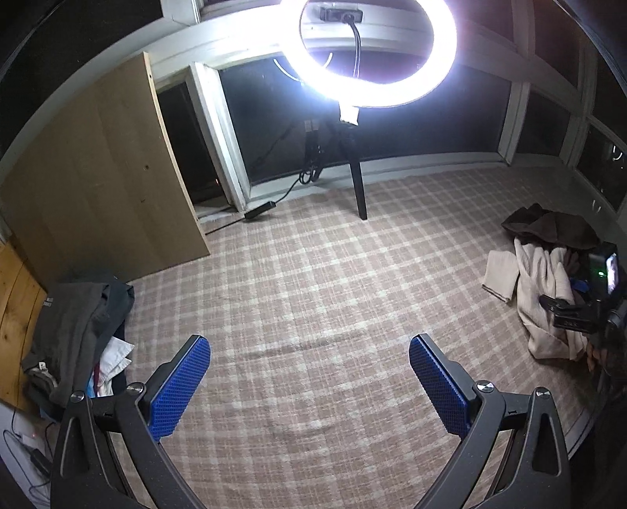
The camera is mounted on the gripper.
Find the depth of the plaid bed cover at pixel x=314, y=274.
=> About 40.0 cm.
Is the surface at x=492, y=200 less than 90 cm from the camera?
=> Yes.
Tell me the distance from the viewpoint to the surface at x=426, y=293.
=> About 35.3 cm.
